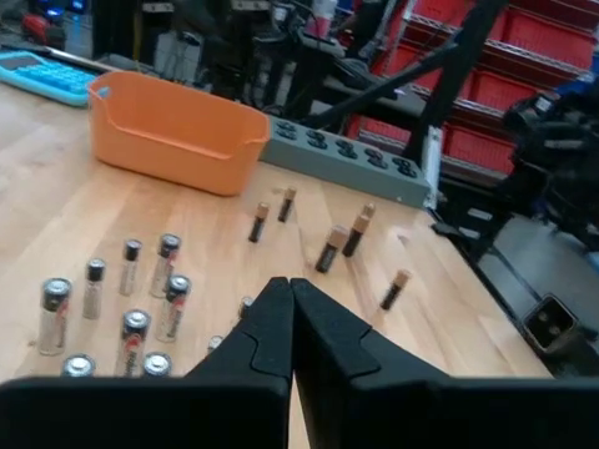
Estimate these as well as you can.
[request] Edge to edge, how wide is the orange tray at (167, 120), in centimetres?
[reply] About 18.4 centimetres, judging by the image.
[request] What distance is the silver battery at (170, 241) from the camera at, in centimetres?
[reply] 28.8 centimetres.
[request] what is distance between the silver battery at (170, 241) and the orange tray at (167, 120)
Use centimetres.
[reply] The distance is about 31.0 centimetres.
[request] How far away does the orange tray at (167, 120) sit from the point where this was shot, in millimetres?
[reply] Depth: 549 millimetres.
